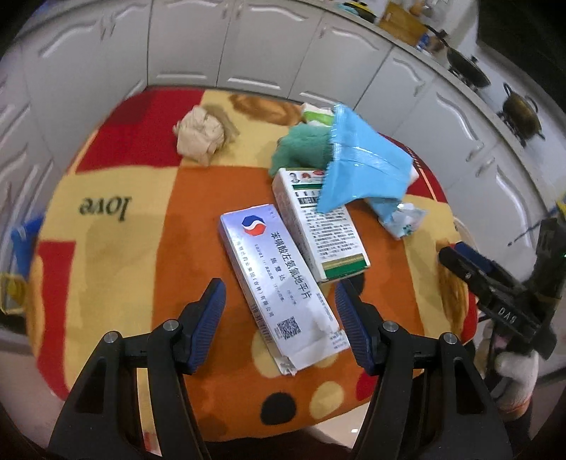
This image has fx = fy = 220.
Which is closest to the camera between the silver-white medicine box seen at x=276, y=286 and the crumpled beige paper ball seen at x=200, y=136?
The silver-white medicine box.
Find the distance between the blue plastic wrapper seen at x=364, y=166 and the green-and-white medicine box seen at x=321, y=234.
Roughly 6.5 centimetres.
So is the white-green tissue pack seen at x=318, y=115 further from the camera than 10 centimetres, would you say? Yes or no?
Yes.
